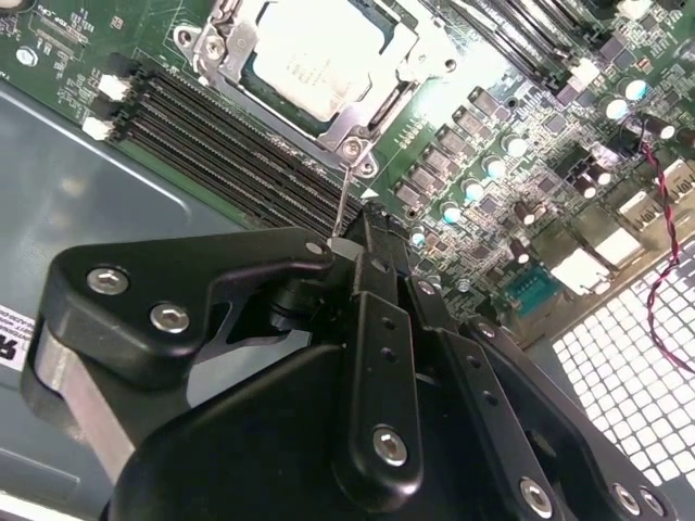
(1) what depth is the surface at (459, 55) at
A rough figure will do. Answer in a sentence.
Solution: It's 7 inches away.
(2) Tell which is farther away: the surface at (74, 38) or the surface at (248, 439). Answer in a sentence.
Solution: That's the surface at (74, 38).
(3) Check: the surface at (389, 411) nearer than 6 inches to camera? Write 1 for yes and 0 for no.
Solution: 1
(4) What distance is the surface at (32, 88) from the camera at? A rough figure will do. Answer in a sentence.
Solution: Its depth is about 7 inches.
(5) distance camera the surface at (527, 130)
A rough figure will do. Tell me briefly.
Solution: 7 inches, roughly.
